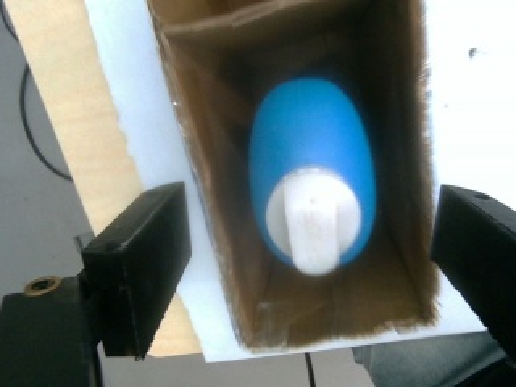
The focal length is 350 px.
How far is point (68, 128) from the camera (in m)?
0.344
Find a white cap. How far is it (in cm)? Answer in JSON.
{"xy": [312, 208], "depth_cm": 12.5}
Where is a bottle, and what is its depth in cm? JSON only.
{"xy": [312, 174], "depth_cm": 12.8}
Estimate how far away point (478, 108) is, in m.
0.283
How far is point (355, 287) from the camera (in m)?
0.185
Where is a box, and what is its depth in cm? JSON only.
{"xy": [220, 66], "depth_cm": 21.0}
